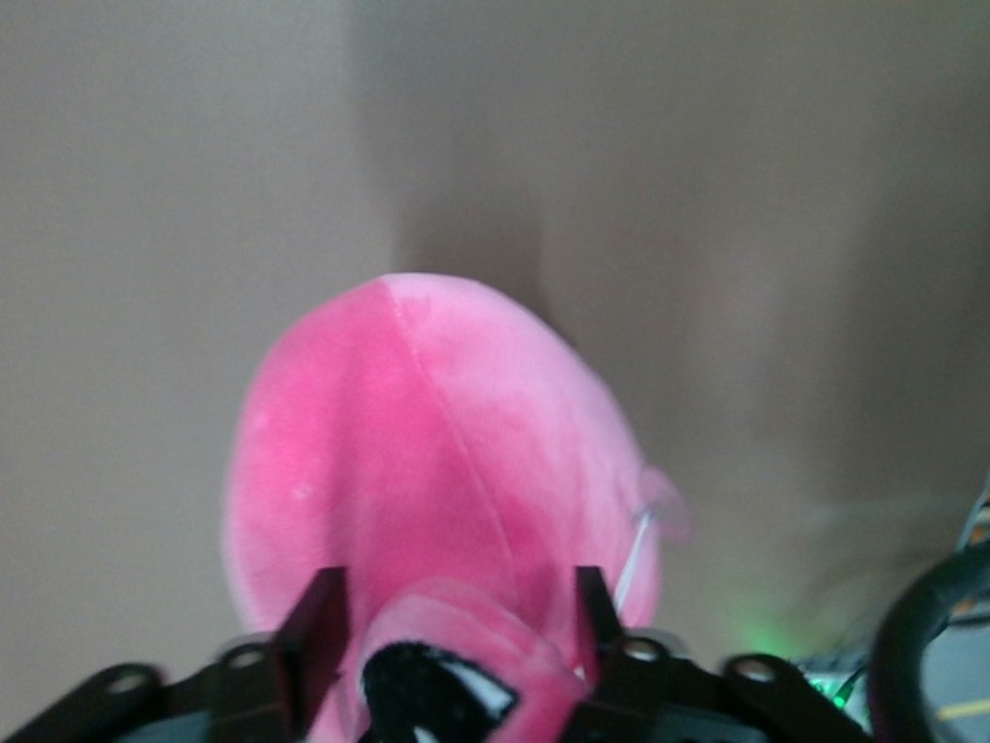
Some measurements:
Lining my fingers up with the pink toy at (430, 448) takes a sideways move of 0.011m to the left.
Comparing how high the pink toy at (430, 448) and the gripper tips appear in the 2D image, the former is higher.
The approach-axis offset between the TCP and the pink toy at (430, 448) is 0.033m.
